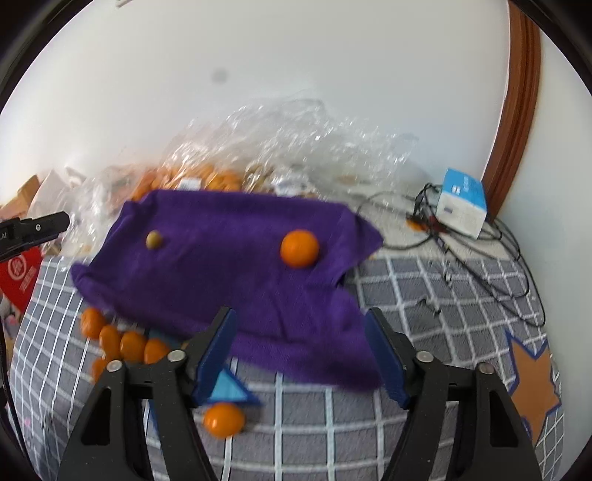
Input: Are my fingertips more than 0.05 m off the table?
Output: yes
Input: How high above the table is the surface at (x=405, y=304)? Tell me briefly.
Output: It's 0.000 m up.
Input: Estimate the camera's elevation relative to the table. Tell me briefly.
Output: It's 0.206 m up.
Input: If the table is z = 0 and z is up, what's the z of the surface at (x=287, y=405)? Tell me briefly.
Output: Its height is 0.000 m.
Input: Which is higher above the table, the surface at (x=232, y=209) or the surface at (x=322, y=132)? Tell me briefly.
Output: It's the surface at (x=322, y=132).
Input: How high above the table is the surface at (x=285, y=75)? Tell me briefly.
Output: Its height is 0.193 m.
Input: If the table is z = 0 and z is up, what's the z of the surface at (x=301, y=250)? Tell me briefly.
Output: It's 0.032 m up.
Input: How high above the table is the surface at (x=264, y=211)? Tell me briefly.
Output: Its height is 0.018 m.
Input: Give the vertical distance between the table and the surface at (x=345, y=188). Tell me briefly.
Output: It's 0.018 m up.
